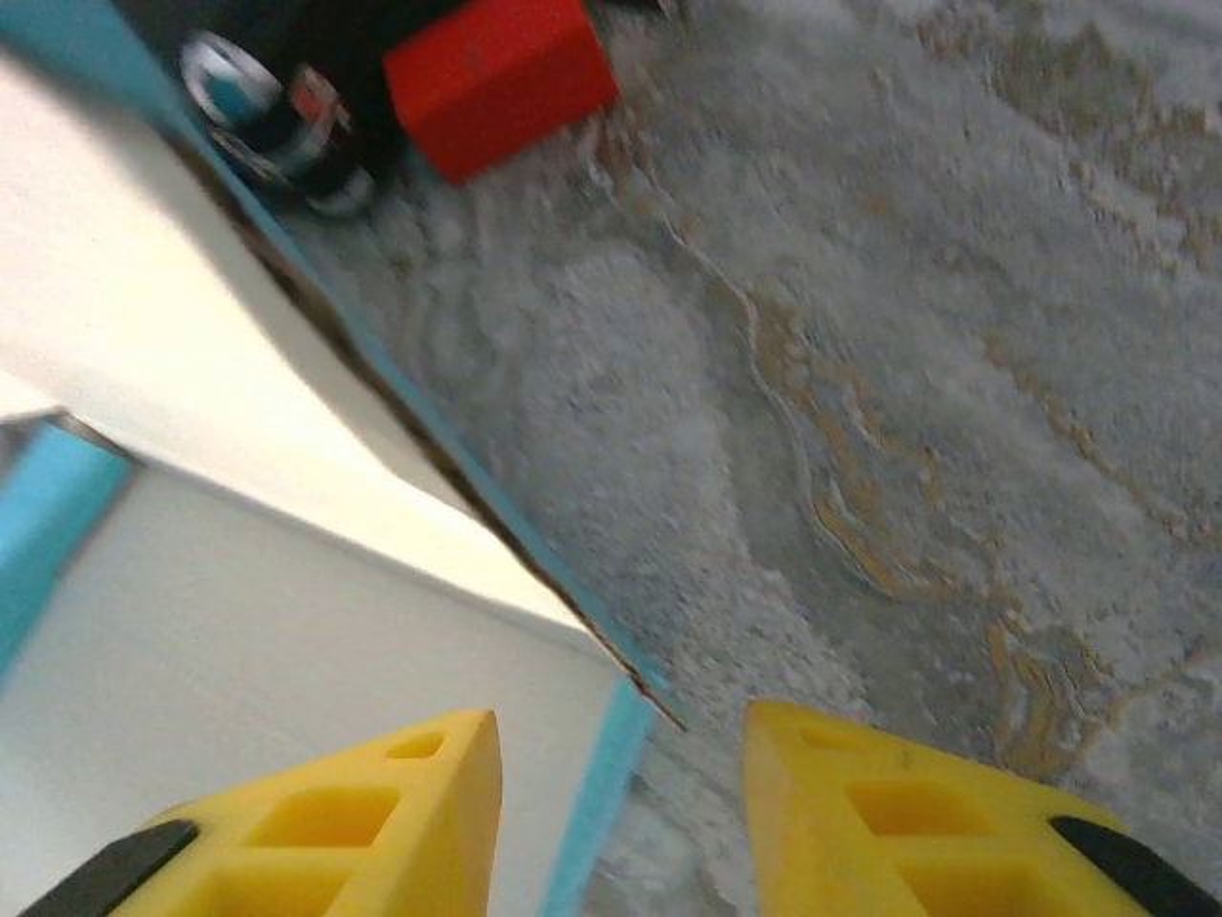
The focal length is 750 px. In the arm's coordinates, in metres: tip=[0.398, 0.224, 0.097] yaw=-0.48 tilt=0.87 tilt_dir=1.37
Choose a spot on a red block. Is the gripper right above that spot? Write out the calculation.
Red block: pixel (495, 79)
Spot straight below the gripper: (731, 746)
Error right in the image ~ -0.047 m
Error up in the image ~ 0.174 m
Image right, in the arm's axes = (cos(yaw), sin(yaw)) = (cos(-0.48), sin(-0.48)) = (0.887, -0.462)
Image up, in the arm's axes = (-sin(yaw), cos(yaw)) = (0.462, 0.887)
Move = error right * image right + error up * image up = -0.047 * (0.887, -0.462) + 0.174 * (0.462, 0.887) = (0.039, 0.176) m
Target = tip + move = (0.398, 0.224) + (0.039, 0.176) = (0.437, 0.400) m
Length of the move = sqrt(0.039**2 + 0.176**2) = 0.180 m
Lined up (within 0.02 m)? 0.180 >= 0.02, so no
